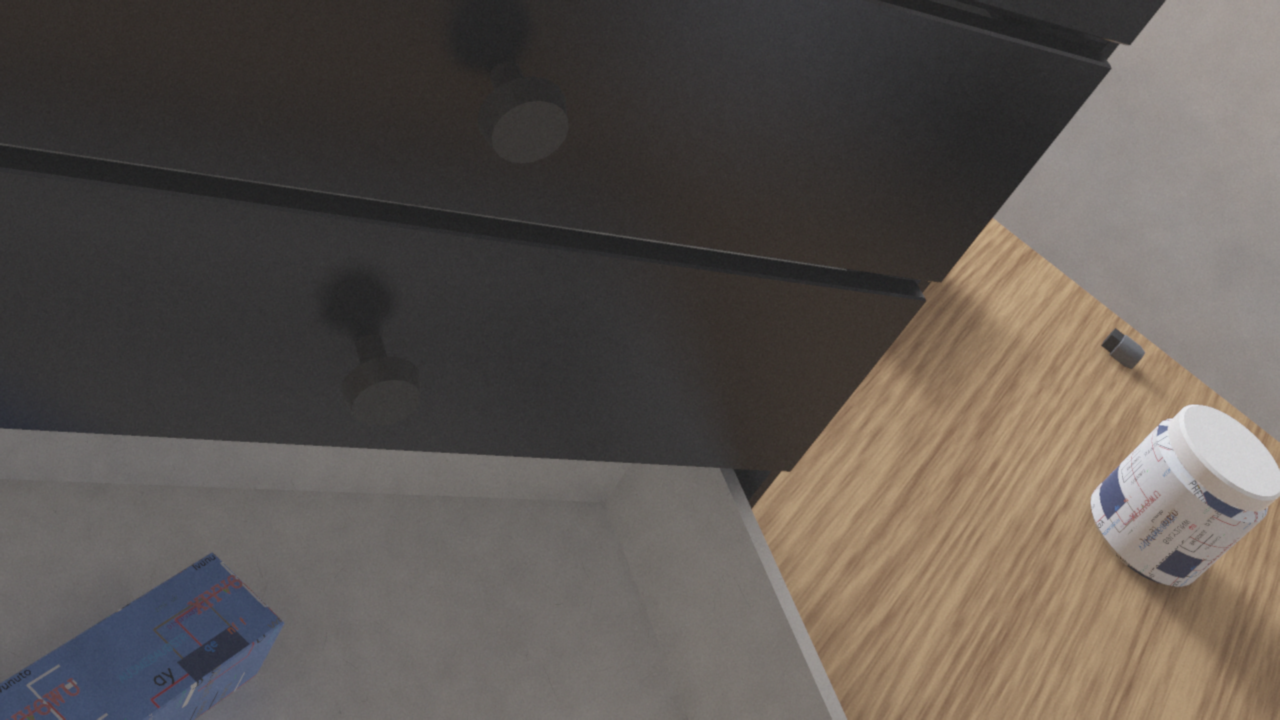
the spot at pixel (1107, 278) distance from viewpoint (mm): 1527
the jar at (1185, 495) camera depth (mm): 981
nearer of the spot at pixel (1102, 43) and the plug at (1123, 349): spot at pixel (1102, 43)
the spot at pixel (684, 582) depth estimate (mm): 754
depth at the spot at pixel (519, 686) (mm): 709
